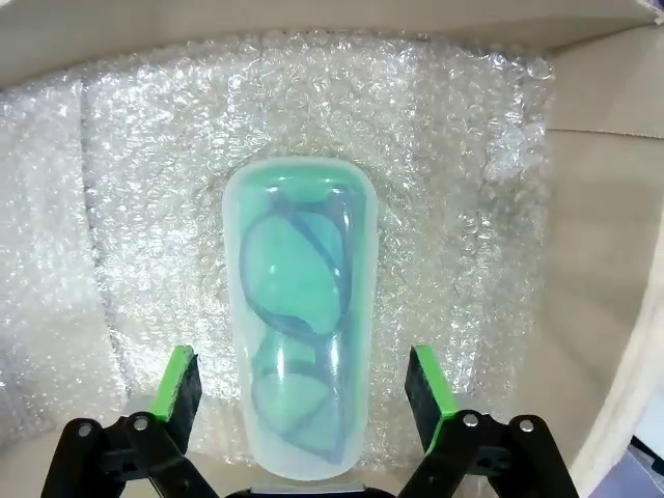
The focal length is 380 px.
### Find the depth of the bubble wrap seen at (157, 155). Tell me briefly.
Close to 6.1 inches.

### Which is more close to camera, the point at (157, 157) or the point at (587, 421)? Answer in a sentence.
That's the point at (587, 421).

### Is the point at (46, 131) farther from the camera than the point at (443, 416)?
yes

